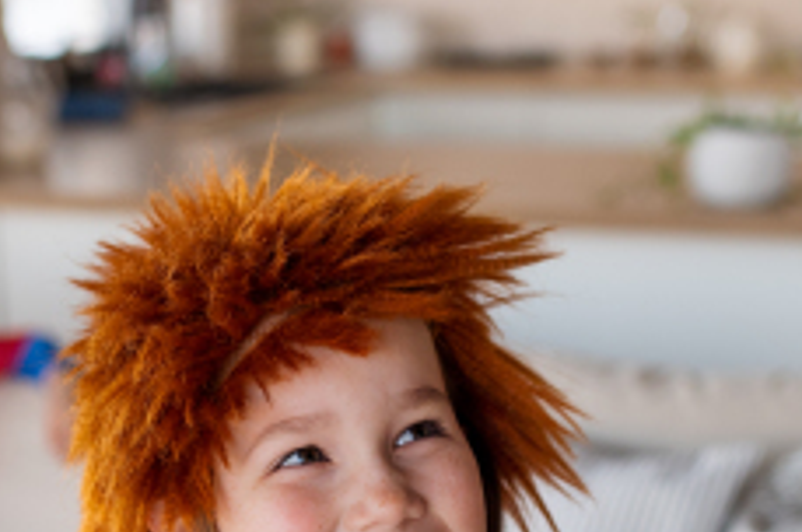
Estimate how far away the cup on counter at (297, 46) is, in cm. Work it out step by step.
Edge pixels: (297, 15), (297, 78)
True span ≈ 20.8 cm
Apparent span = 78 - 15 = 63 px
Focal length ≈ 1830 px
Distance = focal length × true span / apparent span = 1830 × 20.8 / 63 = 604.2 cm
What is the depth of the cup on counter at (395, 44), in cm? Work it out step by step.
Edge pixels: (352, 39), (429, 39)
True span ≈ 25.1 cm
Apparent span = 429 - 352 = 77 px
Distance = focal length × true span / apparent span = 1830 × 25.1 / 77 = 596.5 cm
